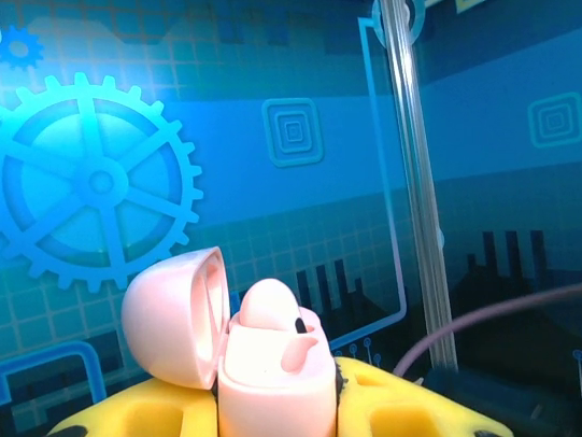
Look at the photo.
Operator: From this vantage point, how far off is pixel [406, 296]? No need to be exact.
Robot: 0.87 meters
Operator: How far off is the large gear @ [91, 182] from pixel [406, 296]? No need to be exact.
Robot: 0.63 meters
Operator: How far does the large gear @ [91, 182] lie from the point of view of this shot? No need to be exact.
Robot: 0.54 meters
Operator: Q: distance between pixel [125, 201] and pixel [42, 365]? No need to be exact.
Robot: 0.23 meters
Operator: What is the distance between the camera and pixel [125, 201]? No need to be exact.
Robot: 0.56 meters
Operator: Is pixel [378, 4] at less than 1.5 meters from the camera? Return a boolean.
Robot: True
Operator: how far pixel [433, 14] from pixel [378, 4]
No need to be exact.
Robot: 0.12 meters
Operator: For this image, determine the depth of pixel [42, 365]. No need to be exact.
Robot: 0.50 meters
